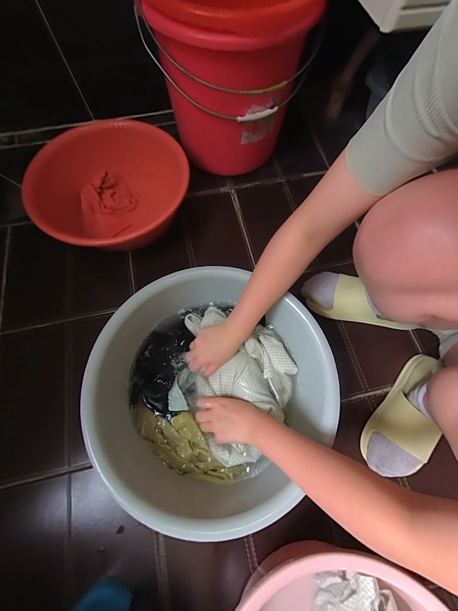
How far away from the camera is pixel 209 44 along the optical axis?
1.283ft

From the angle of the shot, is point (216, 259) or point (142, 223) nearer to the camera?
point (142, 223)

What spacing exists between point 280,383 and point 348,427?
0.600 ft

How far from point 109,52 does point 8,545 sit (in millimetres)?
1182

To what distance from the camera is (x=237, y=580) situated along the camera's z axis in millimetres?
403

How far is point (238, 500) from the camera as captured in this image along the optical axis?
1.300ft

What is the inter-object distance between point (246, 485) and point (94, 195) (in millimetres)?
742

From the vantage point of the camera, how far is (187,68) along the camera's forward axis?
43.1 centimetres

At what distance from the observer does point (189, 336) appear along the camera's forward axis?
48.3 centimetres

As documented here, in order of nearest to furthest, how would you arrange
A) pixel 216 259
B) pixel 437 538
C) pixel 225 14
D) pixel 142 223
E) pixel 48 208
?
pixel 437 538 < pixel 225 14 < pixel 48 208 < pixel 142 223 < pixel 216 259

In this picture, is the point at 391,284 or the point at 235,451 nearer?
the point at 391,284

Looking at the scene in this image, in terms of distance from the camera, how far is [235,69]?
44.3 cm

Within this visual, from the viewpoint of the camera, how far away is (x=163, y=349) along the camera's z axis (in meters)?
0.476

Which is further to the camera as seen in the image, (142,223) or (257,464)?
(142,223)

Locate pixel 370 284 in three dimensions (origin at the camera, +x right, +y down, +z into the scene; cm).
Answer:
(15.0, -2.2, 25.5)

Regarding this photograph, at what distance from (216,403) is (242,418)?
57mm

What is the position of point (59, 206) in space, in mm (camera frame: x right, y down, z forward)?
(-385, -226, 549)

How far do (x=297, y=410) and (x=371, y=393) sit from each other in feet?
0.608

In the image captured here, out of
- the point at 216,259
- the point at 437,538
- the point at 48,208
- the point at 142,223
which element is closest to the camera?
the point at 437,538

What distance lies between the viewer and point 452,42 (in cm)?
14.9

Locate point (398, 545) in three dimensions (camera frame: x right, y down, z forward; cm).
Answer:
(14.1, 20.0, 20.1)

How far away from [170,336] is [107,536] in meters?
0.417

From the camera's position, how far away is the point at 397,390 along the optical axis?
0.486 meters
